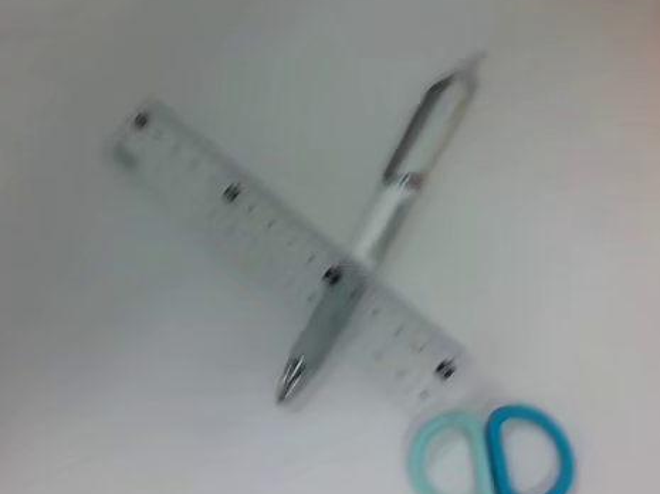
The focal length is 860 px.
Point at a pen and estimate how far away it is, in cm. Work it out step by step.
Position in the image: (446, 100)
Opposite edges: (279, 402), (469, 58)
Span in the image = √((469 - 279)² + (402 - 58)²) = 393 px
Real span ≈ 14.6 cm
Distance = focal length · real span / span in the image = 860 · 14.6 / 393 = 31.9 cm
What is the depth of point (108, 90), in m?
0.34
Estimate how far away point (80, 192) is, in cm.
32.7
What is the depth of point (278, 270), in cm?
30.7
